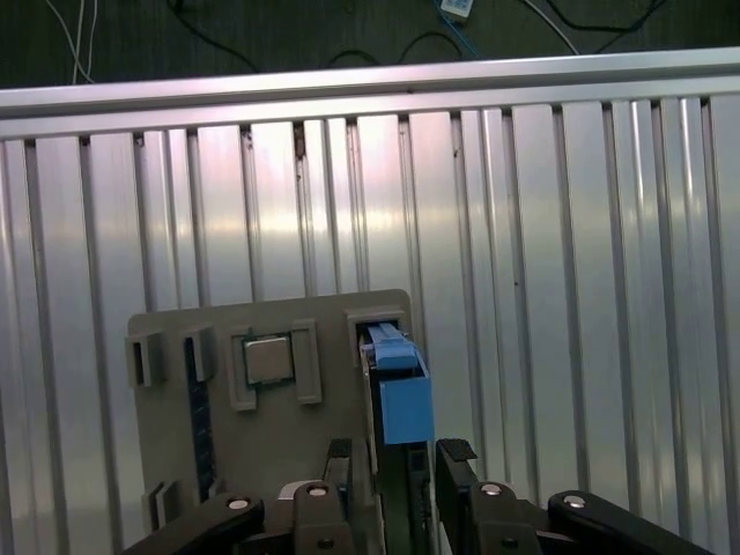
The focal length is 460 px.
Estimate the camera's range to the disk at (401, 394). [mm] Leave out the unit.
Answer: 188
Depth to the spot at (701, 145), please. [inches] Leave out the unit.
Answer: 14.2
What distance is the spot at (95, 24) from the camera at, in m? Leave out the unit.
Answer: 1.155
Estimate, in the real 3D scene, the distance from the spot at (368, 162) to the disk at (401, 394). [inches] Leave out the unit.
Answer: 8.3
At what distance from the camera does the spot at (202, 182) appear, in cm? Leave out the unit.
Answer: 34.4
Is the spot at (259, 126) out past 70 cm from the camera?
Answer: No.
